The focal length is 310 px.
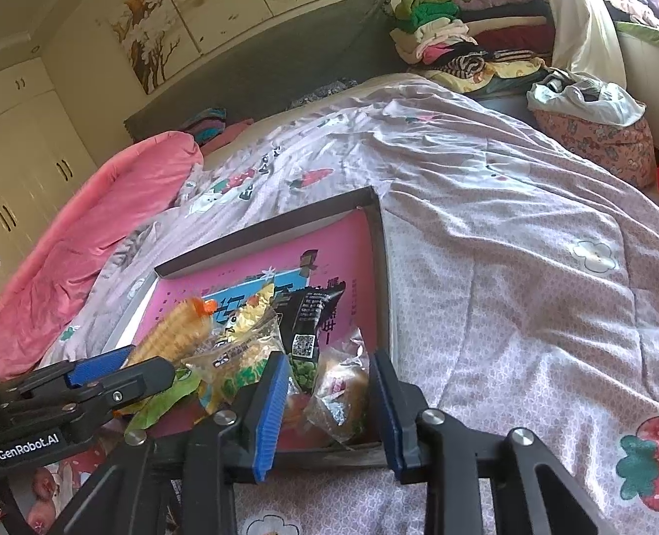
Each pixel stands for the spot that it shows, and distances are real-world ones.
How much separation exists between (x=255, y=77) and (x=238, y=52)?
252mm

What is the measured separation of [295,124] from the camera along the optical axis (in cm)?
85.6

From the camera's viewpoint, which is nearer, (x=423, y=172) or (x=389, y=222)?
(x=389, y=222)

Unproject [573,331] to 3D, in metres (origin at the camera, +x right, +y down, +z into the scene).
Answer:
(0.141, 0.035, 0.130)

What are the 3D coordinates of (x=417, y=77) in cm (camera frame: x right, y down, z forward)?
(38.2, -84.6, 111.2)

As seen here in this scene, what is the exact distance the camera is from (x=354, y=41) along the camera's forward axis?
60.52 inches

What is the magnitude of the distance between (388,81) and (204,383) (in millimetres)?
1534

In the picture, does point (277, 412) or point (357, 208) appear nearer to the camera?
point (277, 412)

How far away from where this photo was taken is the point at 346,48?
61.85 inches

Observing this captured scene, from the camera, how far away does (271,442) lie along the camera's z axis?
3.04 inches

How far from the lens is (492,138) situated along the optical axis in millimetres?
337

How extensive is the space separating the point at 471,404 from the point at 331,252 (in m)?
0.17

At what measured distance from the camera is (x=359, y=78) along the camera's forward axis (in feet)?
5.51

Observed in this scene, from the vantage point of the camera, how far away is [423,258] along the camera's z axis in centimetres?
22.3

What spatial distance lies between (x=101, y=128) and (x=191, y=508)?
3174 millimetres

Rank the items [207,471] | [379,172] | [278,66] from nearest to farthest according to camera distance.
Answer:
1. [207,471]
2. [379,172]
3. [278,66]

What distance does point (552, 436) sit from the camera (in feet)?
0.31

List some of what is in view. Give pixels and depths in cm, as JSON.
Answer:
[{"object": "bun packet", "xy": [341, 390], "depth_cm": 11.8}]
